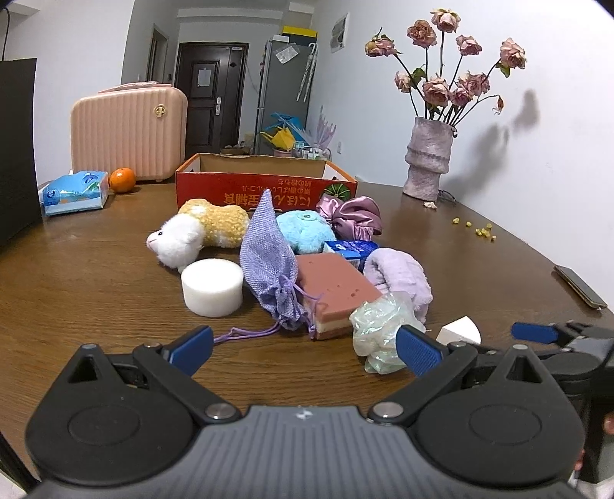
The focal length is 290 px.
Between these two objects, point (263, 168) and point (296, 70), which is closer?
point (263, 168)

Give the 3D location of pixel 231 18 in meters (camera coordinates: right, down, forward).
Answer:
(-1.205, -3.886, 3.346)

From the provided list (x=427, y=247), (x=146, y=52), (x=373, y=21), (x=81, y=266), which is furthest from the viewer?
(x=146, y=52)

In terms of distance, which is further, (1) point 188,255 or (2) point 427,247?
(2) point 427,247

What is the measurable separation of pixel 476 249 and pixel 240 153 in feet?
13.825

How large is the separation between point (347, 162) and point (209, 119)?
347.3cm

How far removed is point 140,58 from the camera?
7.316 feet

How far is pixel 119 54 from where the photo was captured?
1787mm

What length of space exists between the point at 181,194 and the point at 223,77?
15.429 ft

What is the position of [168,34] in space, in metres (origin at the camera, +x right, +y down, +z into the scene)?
(-2.009, -3.266, 2.890)

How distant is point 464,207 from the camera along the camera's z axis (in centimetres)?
80.9

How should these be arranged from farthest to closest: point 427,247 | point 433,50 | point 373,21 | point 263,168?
point 373,21 → point 433,50 → point 263,168 → point 427,247

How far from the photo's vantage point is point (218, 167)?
2.177ft

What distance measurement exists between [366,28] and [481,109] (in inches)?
52.29

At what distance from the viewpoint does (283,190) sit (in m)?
0.497

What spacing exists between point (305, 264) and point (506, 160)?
0.769 m

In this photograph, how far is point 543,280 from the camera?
1.409 feet

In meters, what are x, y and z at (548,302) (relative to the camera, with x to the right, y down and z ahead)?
(0.413, 0.077, 0.354)

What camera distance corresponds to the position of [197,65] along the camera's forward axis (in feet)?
12.305

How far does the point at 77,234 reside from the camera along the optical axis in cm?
35.2

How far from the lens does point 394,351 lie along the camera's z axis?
19.6cm

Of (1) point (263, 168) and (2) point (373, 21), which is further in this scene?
(2) point (373, 21)

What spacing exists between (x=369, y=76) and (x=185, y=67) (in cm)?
381.7
